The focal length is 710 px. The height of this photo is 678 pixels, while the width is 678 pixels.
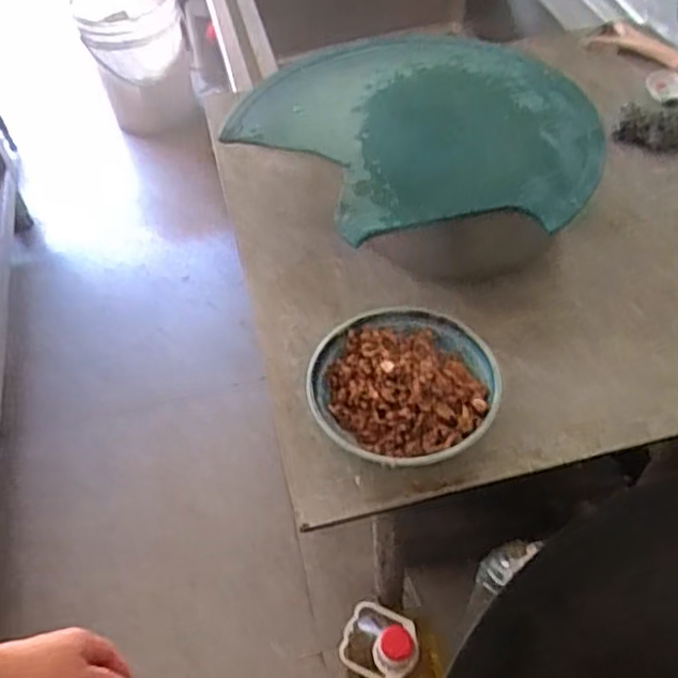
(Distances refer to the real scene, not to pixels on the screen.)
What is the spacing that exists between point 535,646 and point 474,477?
12.5 cm

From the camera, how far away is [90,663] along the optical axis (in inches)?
21.36

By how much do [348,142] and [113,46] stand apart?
1638 millimetres

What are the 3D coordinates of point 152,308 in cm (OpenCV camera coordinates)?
(-46.6, -7.6, 178.5)

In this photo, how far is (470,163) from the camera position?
60.0cm

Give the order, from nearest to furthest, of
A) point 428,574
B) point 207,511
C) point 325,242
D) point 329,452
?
point 329,452
point 325,242
point 428,574
point 207,511

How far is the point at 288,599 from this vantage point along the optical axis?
1272mm

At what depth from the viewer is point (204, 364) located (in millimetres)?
1667

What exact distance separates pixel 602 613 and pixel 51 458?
130.4 centimetres

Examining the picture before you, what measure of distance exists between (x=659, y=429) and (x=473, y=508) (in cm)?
72.4

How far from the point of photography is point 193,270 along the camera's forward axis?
1.80 meters

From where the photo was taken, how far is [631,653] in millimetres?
508

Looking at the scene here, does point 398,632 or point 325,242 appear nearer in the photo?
point 325,242

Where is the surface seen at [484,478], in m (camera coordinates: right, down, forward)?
(0.112, 0.108, 0.550)

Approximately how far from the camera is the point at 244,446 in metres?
1.51

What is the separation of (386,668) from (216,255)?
3.796 feet

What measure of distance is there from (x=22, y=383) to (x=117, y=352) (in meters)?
0.22

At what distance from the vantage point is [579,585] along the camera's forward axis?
1.638 feet

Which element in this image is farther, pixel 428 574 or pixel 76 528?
pixel 76 528

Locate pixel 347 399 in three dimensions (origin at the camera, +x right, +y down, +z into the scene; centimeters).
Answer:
(0.6, 4.8, 56.6)

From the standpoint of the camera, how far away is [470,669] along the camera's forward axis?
1.509 ft

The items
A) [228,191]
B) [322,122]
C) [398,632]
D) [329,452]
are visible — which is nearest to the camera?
[329,452]

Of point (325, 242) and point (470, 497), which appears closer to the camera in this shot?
point (325, 242)
